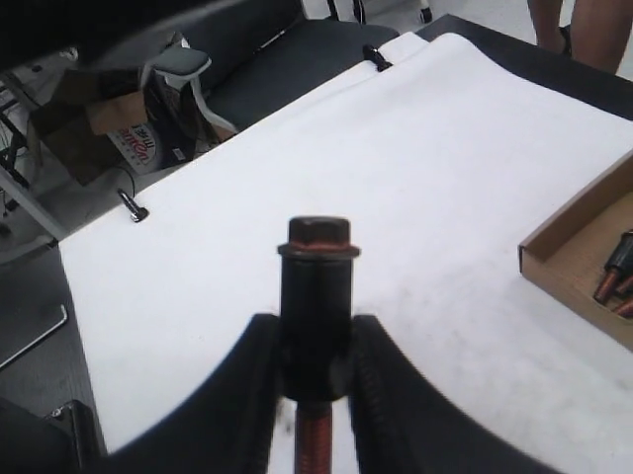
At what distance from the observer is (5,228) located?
2270mm

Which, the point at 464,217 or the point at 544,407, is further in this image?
the point at 464,217

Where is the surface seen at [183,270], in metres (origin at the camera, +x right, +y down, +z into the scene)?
(-0.154, 0.062, 0.555)

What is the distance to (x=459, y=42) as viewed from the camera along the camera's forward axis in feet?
2.17

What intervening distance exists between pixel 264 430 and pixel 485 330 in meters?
0.34

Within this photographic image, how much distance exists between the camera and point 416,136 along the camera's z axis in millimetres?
586

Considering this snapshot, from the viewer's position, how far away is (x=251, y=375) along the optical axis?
8.6cm

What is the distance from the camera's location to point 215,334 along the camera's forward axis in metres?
0.48

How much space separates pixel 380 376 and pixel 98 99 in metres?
2.32

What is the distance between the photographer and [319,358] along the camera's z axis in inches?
4.34

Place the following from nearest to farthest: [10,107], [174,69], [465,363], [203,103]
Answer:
[465,363], [174,69], [203,103], [10,107]

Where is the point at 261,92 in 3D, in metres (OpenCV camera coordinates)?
(-0.165, -0.360, 1.412)

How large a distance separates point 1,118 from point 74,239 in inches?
94.48

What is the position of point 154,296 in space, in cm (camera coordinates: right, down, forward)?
(-18.2, 9.0, 54.1)

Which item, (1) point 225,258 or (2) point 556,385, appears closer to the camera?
(2) point 556,385

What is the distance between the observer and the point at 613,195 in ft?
1.40

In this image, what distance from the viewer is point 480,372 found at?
1.233 ft

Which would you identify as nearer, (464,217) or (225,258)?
(464,217)

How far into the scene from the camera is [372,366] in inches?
3.56

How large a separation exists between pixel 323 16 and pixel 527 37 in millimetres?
1024

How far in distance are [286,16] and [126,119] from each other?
935 mm

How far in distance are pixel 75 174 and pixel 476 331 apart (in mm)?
2318

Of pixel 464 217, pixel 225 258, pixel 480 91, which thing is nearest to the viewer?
pixel 464 217
